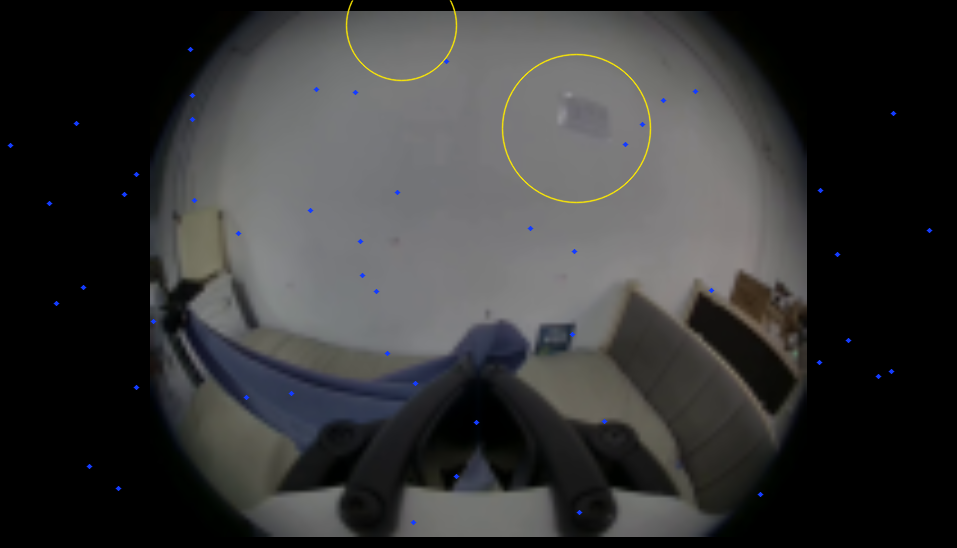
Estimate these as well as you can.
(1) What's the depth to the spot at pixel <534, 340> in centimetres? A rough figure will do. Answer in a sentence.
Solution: The spot at pixel <534, 340> sits about 80 centimetres away.
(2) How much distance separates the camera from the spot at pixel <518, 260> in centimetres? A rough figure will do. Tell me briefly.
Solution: Roughly 67 centimetres from the viewpoint.
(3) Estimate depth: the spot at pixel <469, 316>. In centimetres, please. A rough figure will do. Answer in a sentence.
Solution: The depth is 74 centimetres.
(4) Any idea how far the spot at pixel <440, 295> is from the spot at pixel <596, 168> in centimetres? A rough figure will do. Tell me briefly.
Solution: Just about 75 centimetres.
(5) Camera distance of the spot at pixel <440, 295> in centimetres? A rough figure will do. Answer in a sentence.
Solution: It's 71 centimetres away.
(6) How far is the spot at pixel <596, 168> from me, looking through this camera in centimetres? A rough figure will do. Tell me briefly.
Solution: About 56 centimetres from the camera.
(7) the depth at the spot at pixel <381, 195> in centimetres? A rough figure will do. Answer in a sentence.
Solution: The camera is 57 centimetres from the spot at pixel <381, 195>.
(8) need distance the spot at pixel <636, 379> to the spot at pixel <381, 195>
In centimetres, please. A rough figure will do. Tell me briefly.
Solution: About 114 centimetres, straight-line.
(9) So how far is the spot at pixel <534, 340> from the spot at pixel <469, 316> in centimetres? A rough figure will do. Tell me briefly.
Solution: About 32 centimetres.
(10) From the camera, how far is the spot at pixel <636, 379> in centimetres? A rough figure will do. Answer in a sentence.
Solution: I'd estimate 50 centimetres.
